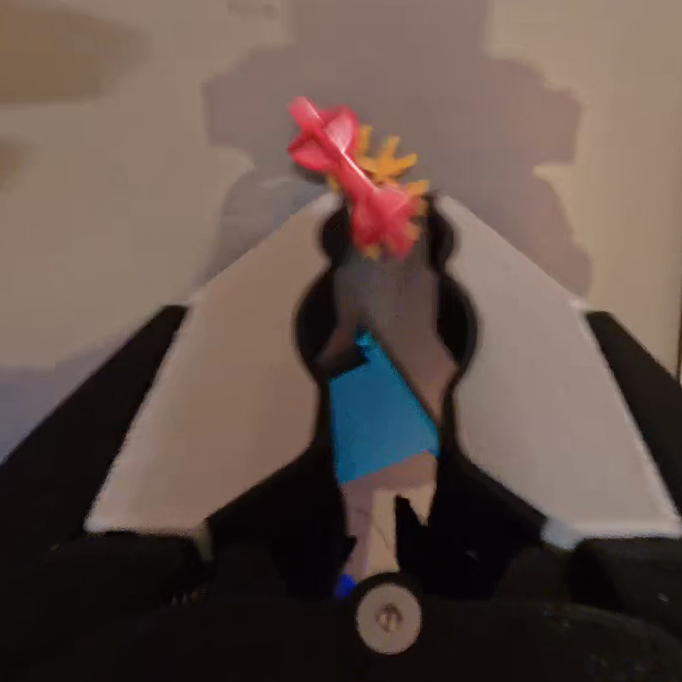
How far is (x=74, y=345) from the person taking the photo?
200 millimetres

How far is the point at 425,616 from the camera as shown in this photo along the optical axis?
2.20 inches

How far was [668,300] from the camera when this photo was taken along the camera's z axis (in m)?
0.158

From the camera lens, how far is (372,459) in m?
0.200

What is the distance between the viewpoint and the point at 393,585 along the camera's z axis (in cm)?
6.0

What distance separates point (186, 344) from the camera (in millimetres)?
91

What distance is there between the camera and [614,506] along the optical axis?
6.6 cm

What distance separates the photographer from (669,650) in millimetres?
52
